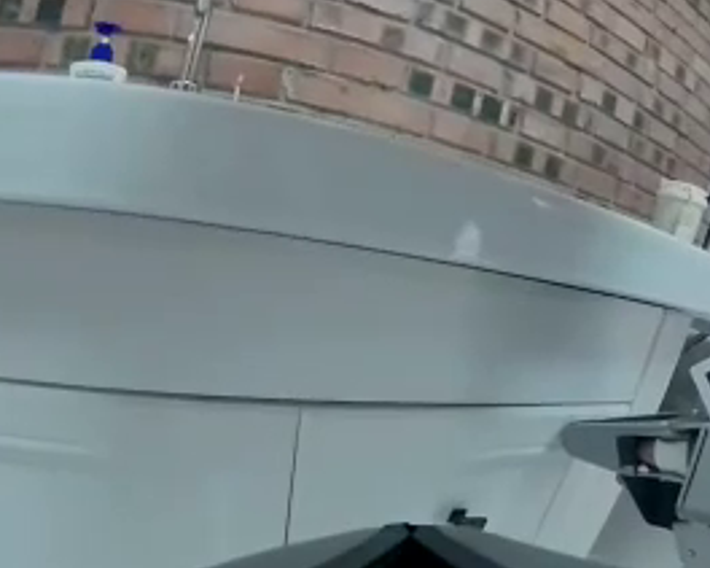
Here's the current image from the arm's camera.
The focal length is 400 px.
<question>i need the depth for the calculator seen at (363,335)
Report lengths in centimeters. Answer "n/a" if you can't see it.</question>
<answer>n/a</answer>
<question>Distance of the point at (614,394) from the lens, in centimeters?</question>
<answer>I'd say 28.9 centimetres.</answer>
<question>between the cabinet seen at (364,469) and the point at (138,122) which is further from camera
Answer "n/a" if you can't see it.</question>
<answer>The cabinet seen at (364,469) sits farther back.</answer>
